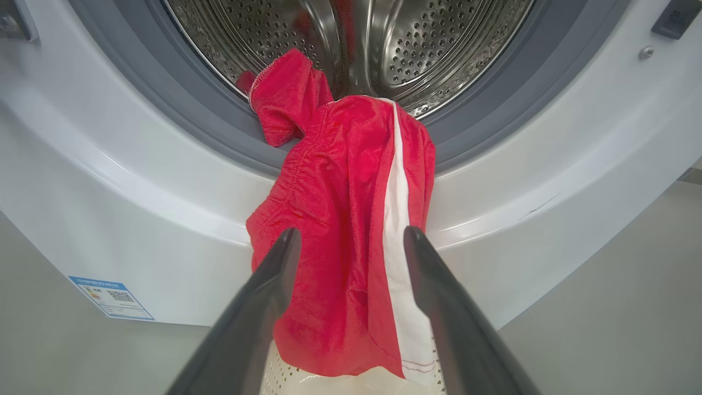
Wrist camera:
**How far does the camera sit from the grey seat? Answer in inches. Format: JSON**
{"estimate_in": null}

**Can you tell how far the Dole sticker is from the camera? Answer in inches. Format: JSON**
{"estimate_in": null}

